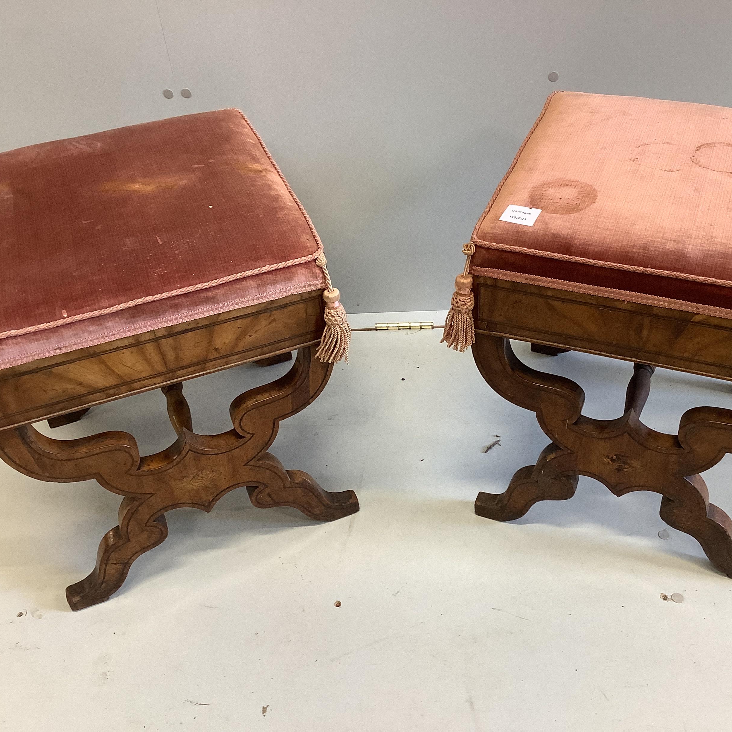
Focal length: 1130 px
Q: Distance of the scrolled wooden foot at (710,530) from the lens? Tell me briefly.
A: 1.49 m.
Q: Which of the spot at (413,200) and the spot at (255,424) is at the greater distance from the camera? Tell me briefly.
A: Probably the spot at (413,200).
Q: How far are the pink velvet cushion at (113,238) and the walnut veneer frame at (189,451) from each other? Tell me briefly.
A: Straight line: 0.31 m.
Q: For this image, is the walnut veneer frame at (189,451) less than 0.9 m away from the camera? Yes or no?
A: No.
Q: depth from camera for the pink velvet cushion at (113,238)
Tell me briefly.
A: Approximately 1.28 m.
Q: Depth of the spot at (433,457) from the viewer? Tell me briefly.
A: Roughly 1.72 m from the viewpoint.
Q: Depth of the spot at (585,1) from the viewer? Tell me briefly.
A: Looks like 1.61 m.
